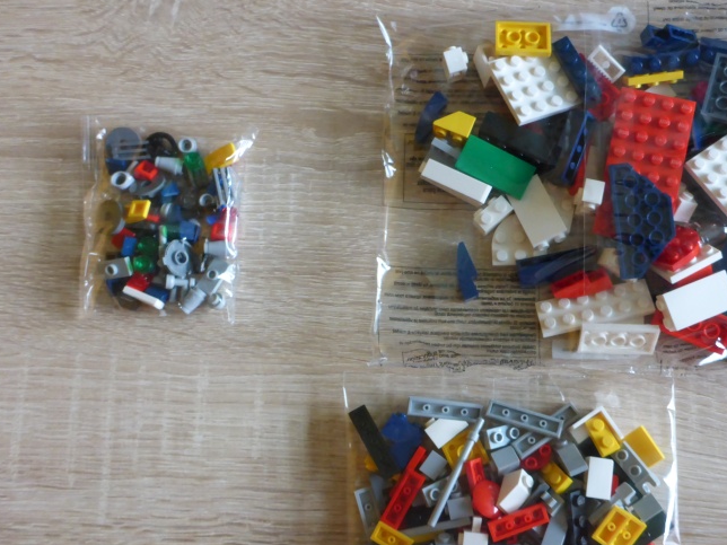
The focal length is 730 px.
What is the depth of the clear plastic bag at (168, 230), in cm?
32.1
